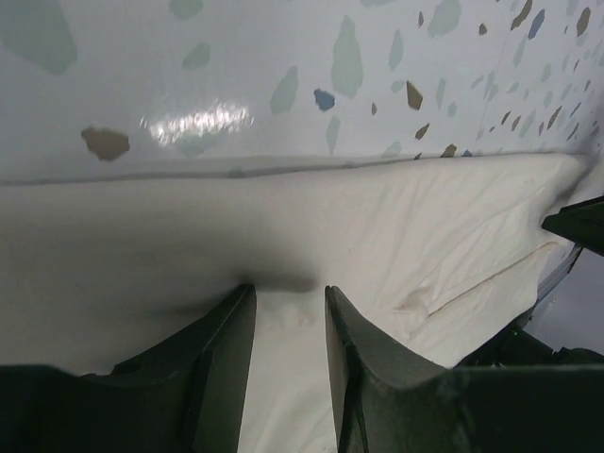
Prompt: Which is closer to where the photo was taken from, pixel 292,201 or pixel 116,25? Reply in plain English.
Response: Depth-wise, of pixel 292,201 and pixel 116,25, the nearer is pixel 116,25.

Prompt: Estimate the distance that separates pixel 550,157 and pixel 292,201. No need to be exact. Reply in plain English.
Response: The estimated distance from pixel 292,201 to pixel 550,157 is 12 inches.

Prompt: Which object lies further away from the lens, pixel 420,69 or pixel 187,85? Reply in plain English.
Response: Comparing pixel 187,85 and pixel 420,69, the more distant object is pixel 420,69.

Prompt: What's the depth of pixel 550,157 in this frame? No need to be exact. Reply in plain English.
Response: The estimated depth of pixel 550,157 from the camera is 13 inches.

Prompt: Of pixel 401,199 and pixel 442,323, which one is farther from the camera? Reply in plain English.
Response: Measured from the camera, the farther of pixel 442,323 and pixel 401,199 is pixel 442,323.

Prompt: I'm wondering how far pixel 442,323 is from pixel 187,85. No need to be exact. Reply in plain English.
Response: Going straight from pixel 187,85 to pixel 442,323 covers 12 inches.

